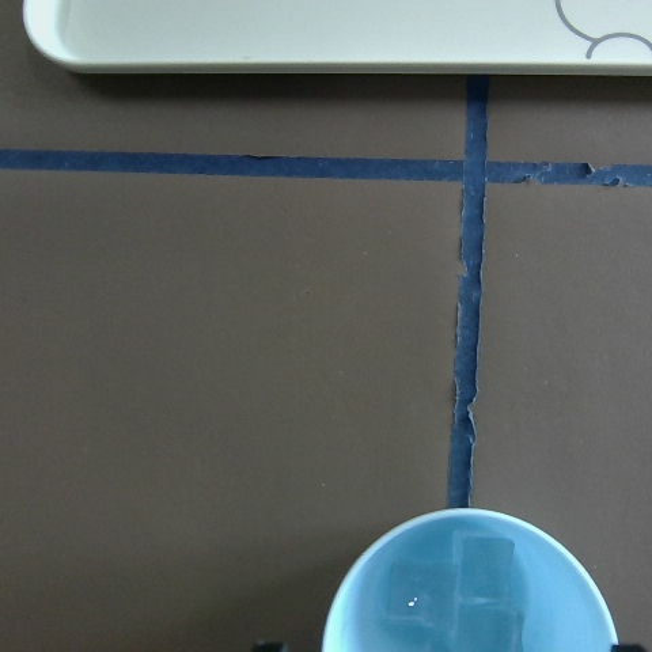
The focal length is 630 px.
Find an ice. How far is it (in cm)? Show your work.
Location: (486, 556)
Edge pixels: (461, 568), (511, 569)
Apparent span = sqrt((511 - 461)^2 + (569 - 568)^2) = 50 px
Real span ≈ 1.8 cm
Depth = focal length * real span / apparent span = 630 * 1.8 / 50 = 22.7 cm
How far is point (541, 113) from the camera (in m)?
0.276
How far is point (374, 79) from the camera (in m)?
0.285
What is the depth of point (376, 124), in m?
0.282
